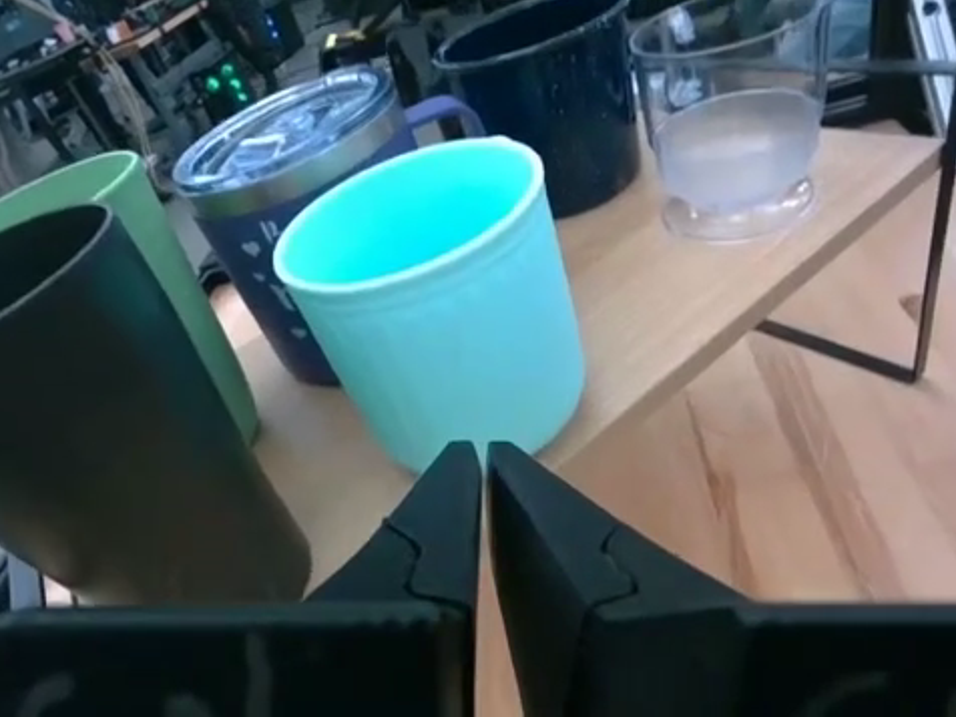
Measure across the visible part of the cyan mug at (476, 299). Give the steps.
Actual size ~ 7.8 cm
Opposite edges: (315, 337), (568, 279)
Apparent size = sqrt((568 - 315)**2 + (337 - 279)**2) = 260 px
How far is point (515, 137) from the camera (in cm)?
32.1
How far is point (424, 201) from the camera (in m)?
0.234
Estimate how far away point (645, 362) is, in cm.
24.3
